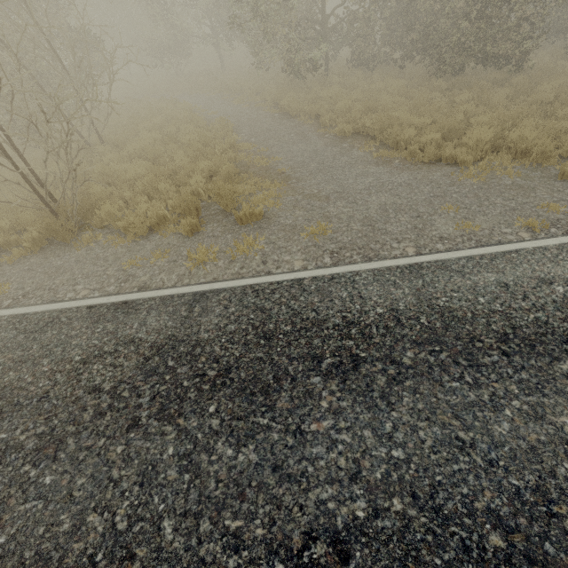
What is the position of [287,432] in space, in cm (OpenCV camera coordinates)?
(3, 148, 284)

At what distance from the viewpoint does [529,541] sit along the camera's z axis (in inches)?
82.1

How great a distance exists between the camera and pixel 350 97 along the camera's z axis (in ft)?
42.5

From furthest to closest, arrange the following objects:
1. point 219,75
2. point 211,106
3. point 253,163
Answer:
point 219,75 > point 211,106 > point 253,163

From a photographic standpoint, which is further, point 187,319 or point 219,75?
point 219,75

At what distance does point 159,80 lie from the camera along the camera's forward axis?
2609 centimetres

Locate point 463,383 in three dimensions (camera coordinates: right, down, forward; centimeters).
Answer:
(189, 105, 299)

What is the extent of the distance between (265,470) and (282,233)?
4306 millimetres

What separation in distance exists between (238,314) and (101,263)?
12.1 feet

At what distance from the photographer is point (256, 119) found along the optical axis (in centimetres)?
1365

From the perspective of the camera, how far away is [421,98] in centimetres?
1053

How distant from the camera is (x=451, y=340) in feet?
11.1

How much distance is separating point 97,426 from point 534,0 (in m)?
17.9

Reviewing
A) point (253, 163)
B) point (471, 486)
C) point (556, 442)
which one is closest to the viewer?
point (471, 486)

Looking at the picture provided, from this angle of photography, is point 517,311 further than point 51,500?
Yes

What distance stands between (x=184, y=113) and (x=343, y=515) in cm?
1623

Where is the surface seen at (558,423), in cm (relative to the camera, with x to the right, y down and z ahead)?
(253, 129, 262)

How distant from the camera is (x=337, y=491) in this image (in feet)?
8.00

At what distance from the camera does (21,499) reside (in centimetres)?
268

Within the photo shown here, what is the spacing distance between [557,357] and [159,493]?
4.28m

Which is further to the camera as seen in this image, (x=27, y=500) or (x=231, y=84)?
(x=231, y=84)

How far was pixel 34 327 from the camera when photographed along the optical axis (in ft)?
14.6

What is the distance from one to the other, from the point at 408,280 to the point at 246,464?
3.26 m
